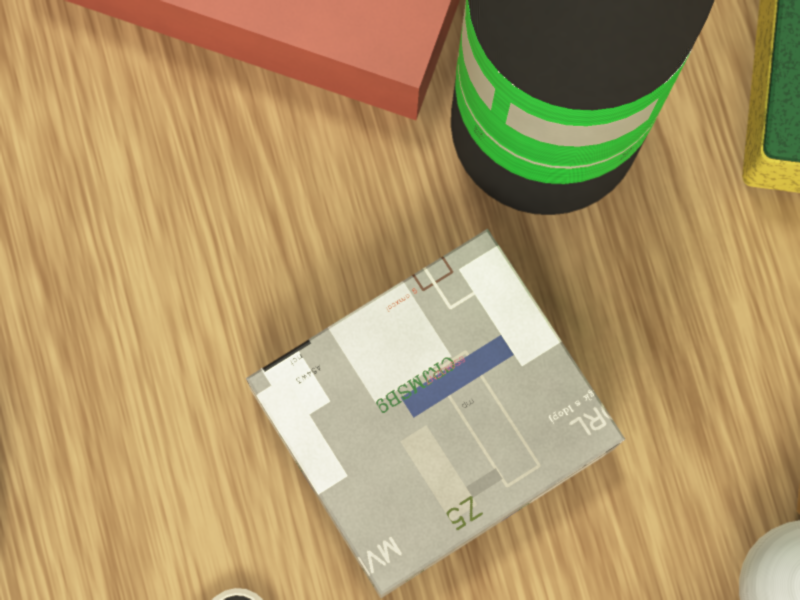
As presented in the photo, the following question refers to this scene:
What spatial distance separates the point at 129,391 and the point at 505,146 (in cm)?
14.0

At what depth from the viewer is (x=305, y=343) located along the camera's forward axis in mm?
565

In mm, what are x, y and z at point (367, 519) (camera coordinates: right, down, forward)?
(-9, 63, 556)

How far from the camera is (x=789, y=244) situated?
60.2cm

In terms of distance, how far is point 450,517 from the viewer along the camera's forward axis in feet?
1.82

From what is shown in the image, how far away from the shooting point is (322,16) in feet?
1.90

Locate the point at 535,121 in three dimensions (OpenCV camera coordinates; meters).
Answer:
(0.035, -0.047, 0.508)

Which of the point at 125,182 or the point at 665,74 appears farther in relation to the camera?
the point at 125,182

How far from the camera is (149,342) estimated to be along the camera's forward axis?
59.4 cm

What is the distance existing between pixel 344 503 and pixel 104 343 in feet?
0.31

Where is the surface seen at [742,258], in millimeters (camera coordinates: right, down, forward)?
(106, -13, 601)

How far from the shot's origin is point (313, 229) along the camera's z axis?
23.66 inches

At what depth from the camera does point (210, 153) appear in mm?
605

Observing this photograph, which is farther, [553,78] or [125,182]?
[125,182]

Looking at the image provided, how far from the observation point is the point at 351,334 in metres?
0.57

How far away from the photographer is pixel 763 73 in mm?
588

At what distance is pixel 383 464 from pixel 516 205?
0.310 feet

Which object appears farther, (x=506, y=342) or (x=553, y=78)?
(x=506, y=342)

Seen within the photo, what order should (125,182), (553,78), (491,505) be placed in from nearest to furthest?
1. (553,78)
2. (491,505)
3. (125,182)

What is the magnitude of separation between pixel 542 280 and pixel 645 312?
0.03 metres

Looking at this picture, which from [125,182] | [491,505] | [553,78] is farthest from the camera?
[125,182]

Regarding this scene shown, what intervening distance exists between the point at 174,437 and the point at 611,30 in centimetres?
20.9

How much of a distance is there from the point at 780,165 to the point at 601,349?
0.254ft
